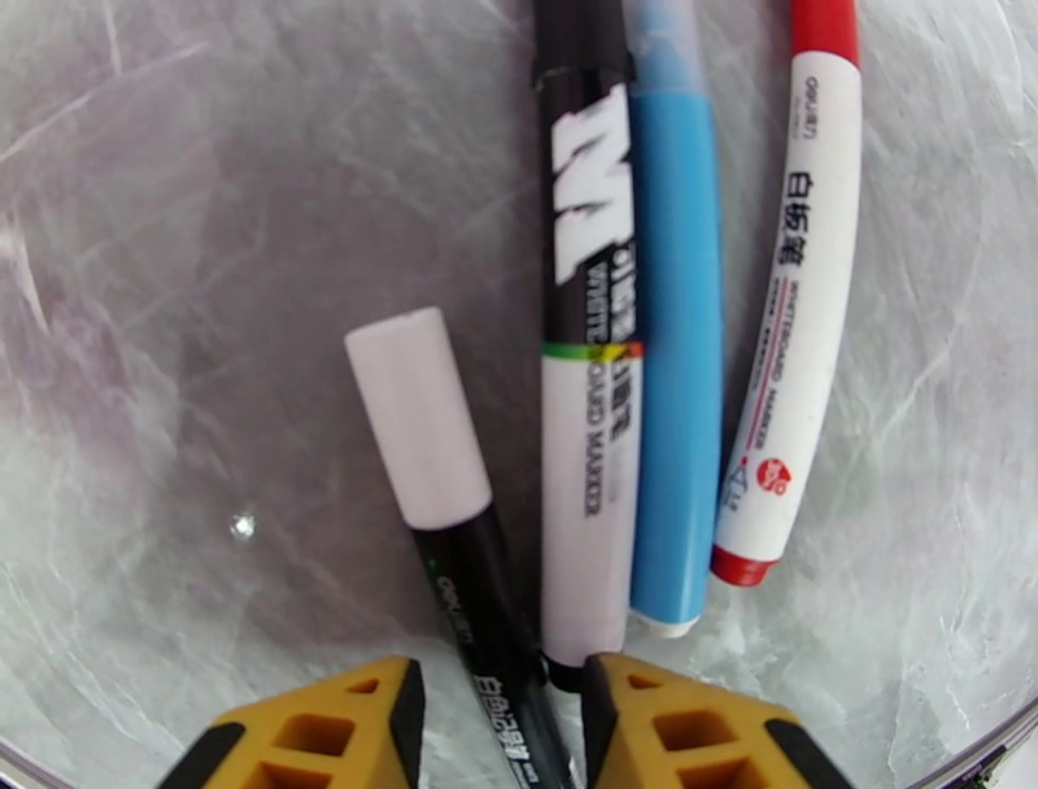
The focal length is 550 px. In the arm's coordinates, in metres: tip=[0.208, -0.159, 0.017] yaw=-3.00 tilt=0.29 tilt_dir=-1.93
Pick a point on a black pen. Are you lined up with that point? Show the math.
Black pen: at (401, 357)
Going straight down, the gripper lands at: (520, 671)
Offset right in the picture: about -0.017 m
Offset up in the picture: about 0.057 m
Picture right, in the arm's axes = (cos(yaw), sin(yaw)) = (cos(-3.00), sin(-3.00)) = (-0.990, -0.141)
Picture up, in the arm's axes = (-sin(yaw), cos(yaw)) = (0.141, -0.990)
Move = offset right * picture right + offset up * picture up = -0.017 * (-0.990, -0.141) + 0.057 * (0.141, -0.990) = (0.025, -0.054) m
New position = tip + move = (0.208, -0.159) + (0.025, -0.054) = (0.233, -0.213) m
Length of the move = sqrt(0.025^2 + (-0.054)^2) = 0.060 m
Lined up (within 0.02 m)? 0.060 >= 0.02, so no
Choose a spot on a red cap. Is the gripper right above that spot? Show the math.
Red cap: at (737, 571)
Going straight down, the gripper lands at: (520, 671)
Offset right in the picture: about 0.043 m
Offset up in the picture: about 0.016 m
Picture right, in the arm's axes = (cos(yaw), sin(yaw)) = (cos(-3.00), sin(-3.00)) = (-0.990, -0.141)
Picture up, in the arm's axes = (-sin(yaw), cos(yaw)) = (0.141, -0.990)
Move = offset right * picture right + offset up * picture up = 0.043 * (-0.990, -0.141) + 0.016 * (0.141, -0.990) = (-0.040, -0.022) m
New position = tip + move = (0.208, -0.159) + (-0.040, -0.022) = (0.168, -0.181) m
Length of the move = sqrt((-0.040)^2 + (-0.022)^2) = 0.046 m
Lined up (within 0.02 m)? 0.046 >= 0.02, so no
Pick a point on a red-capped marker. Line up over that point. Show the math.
Red-capped marker: at (802, 327)
Going straight down, the gripper lands at: (520, 671)
Offset right in the picture: about 0.050 m
Offset up in the picture: about 0.063 m
Picture right, in the arm's axes = (cos(yaw), sin(yaw)) = (cos(-3.00), sin(-3.00)) = (-0.990, -0.141)
Picture up, in the arm's axes = (-sin(yaw), cos(yaw)) = (0.141, -0.990)
Move = offset right * picture right + offset up * picture up = 0.050 * (-0.990, -0.141) + 0.063 * (0.141, -0.990) = (-0.041, -0.069) m
New position = tip + move = (0.208, -0.159) + (-0.041, -0.069) = (0.167, -0.228) m
Length of the move = sqrt((-0.041)^2 + (-0.069)^2) = 0.080 m
Lined up to begin with (within 0.02 m)? 0.080 >= 0.02, so no
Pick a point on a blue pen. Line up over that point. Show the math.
Blue pen: at (675, 155)
Going straight down, the gripper lands at: (520, 671)
Offset right in the picture: about 0.025 m
Offset up in the picture: about 0.089 m
Picture right, in the arm's axes = (cos(yaw), sin(yaw)) = (cos(-3.00), sin(-3.00)) = (-0.990, -0.141)
Picture up, in the arm's axes = (-sin(yaw), cos(yaw)) = (0.141, -0.990)
Move = offset right * picture right + offset up * picture up = 0.025 * (-0.990, -0.141) + 0.089 * (0.141, -0.990) = (-0.012, -0.092) m
New position = tip + move = (0.208, -0.159) + (-0.012, -0.092) = (0.196, -0.251) m
Length of the move = sqrt((-0.012)^2 + (-0.092)^2) = 0.093 m
Lined up to begin with (within 0.02 m)? 0.093 >= 0.02, so no
